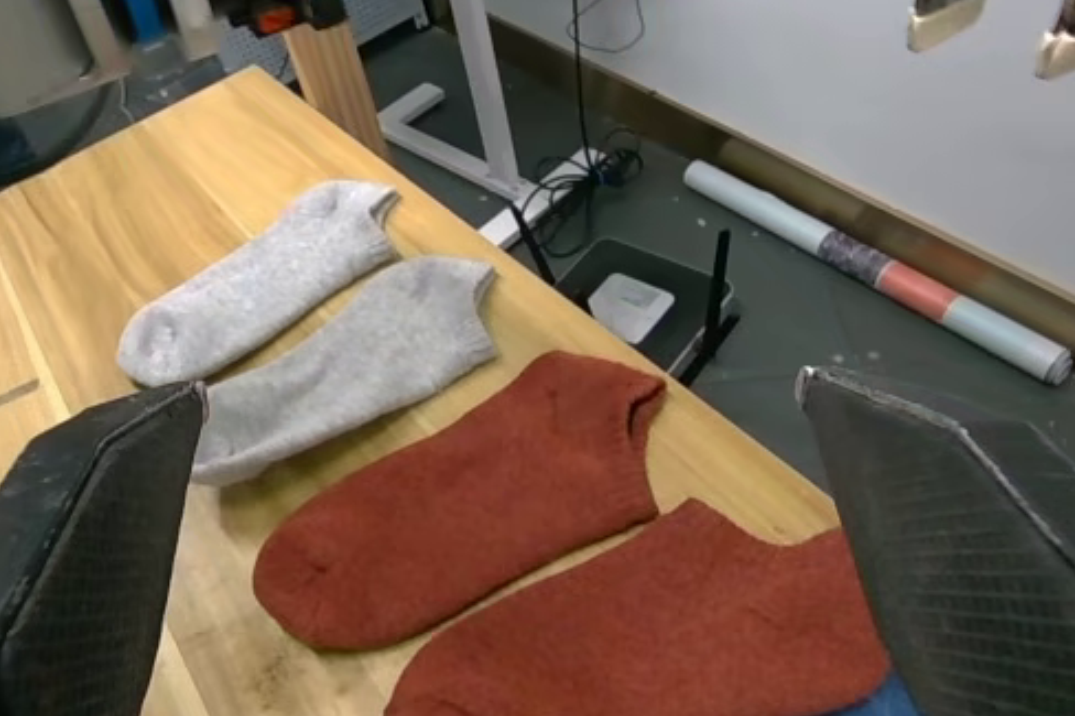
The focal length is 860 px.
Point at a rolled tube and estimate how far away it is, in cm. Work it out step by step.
Position in the image: (873, 265)
Edges: (685, 168), (1068, 373)
Size in pixels = √((1068 − 685)² + (373 − 168)²) = 434 px
True size ≈ 59.2 cm
Depth = focal length × true size ÷ size in pixels = 860 × 59.2 ÷ 434 = 117.3 cm
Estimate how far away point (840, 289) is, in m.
1.206
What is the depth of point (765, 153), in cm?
132.3
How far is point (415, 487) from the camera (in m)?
0.375
